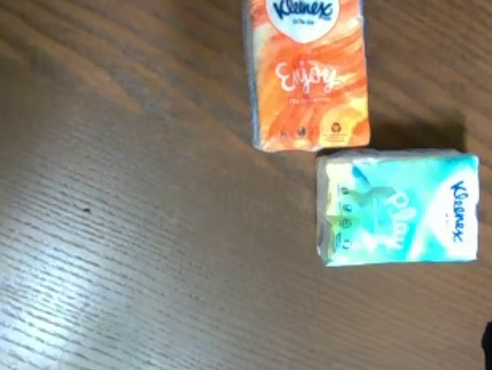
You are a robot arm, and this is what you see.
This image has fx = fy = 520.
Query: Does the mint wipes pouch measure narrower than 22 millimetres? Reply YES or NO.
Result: NO.
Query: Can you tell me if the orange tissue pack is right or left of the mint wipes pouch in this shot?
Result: Left.
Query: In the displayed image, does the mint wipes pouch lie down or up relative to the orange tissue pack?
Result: Down.
